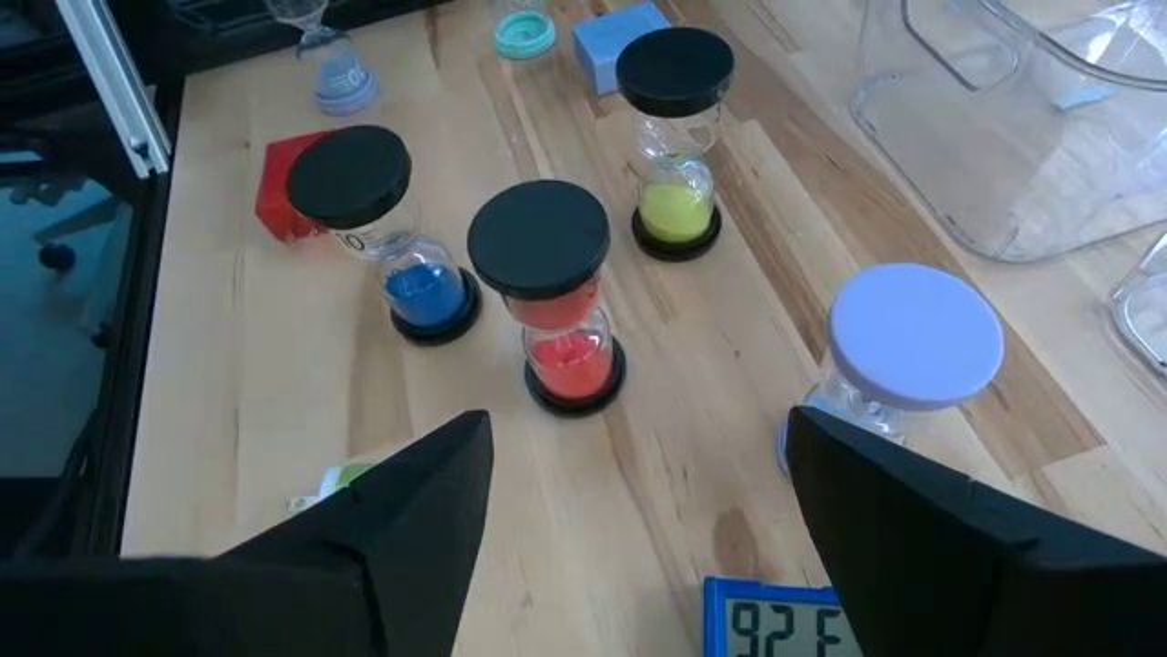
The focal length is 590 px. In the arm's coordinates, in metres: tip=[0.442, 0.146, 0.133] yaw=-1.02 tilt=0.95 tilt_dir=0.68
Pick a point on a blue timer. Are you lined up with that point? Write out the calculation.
Blue timer: at (768, 621)
Going straight down, the gripper lands at: (689, 575)
Offset right in the picture ≈ 0.025 m
Offset up in the picture ≈ -0.018 m
Picture right, in the arm's axes = (cos(yaw), sin(yaw)) = (cos(-1.02), sin(-1.02)) = (0.523, -0.852)
Picture up, in the arm's axes = (-sin(yaw), cos(yaw)) = (0.852, 0.523)
Move = offset right × picture right + offset up × picture up = 0.025 × (0.523, -0.852) + (-0.018) × (0.852, 0.523) = (-0.002, -0.031) m
Target = tip + move = (0.442, 0.146) + (-0.002, -0.031) = (0.440, 0.115) m
Length of the move = √((-0.002)² + (-0.031)²) = 0.031 m
Lined up (within 0.02 m)? 0.031 ≥ 0.02, so no
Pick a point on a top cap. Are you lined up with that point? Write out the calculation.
Top cap: at (351, 174)
Going straight down, the gripper lands at: (689, 575)
Offset right in the picture ≈ -0.107 m
Offset up in the picture ≈ 0.121 m
Picture right, in the arm's axes = (cos(yaw), sin(yaw)) = (cos(-1.02), sin(-1.02)) = (0.523, -0.852)
Picture up, in the arm's axes = (-sin(yaw), cos(yaw)) = (0.852, 0.523)
Move = offset right × picture right + offset up × picture up = -0.107 × (0.523, -0.852) + 0.121 × (0.852, 0.523) = (0.047, 0.154) m
Target = tip + move = (0.442, 0.146) + (0.047, 0.154) = (0.489, 0.300) m
Length of the move = √(0.047² + 0.154²) = 0.161 m
Lined up (within 0.02 m)? 0.161 ≥ 0.02, so no
